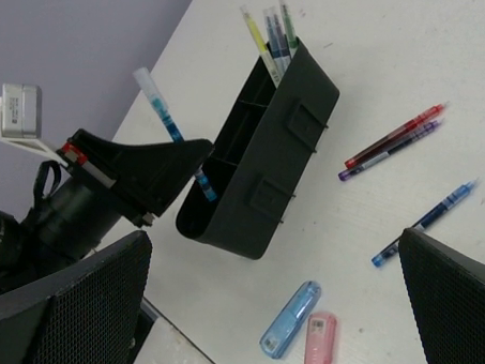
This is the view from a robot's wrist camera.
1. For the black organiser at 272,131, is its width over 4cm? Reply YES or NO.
YES.
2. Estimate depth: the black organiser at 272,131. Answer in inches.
17.3in.
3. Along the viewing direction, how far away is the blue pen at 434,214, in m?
0.386m.
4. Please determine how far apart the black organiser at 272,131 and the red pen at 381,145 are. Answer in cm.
11.6cm.
